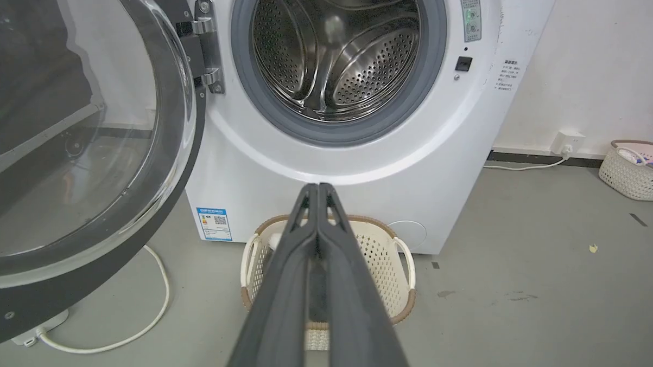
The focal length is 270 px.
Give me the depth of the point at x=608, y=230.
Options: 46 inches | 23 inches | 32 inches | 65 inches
32 inches
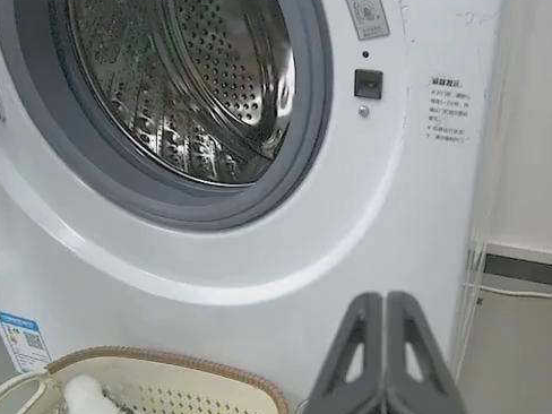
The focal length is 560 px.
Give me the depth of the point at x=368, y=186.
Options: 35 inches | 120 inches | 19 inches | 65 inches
19 inches
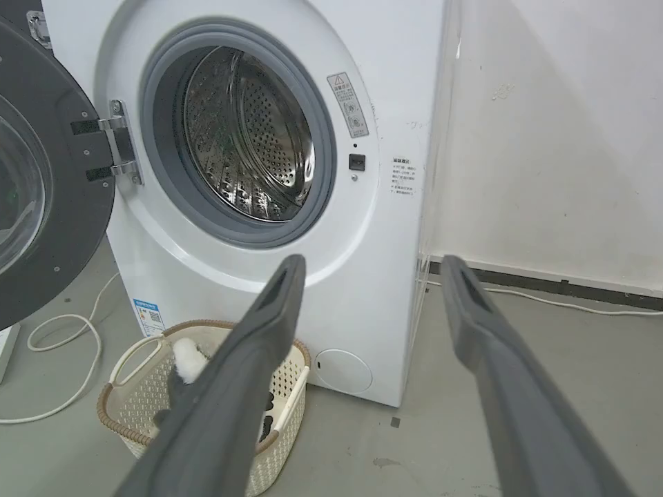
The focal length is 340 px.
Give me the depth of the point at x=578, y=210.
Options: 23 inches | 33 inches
33 inches
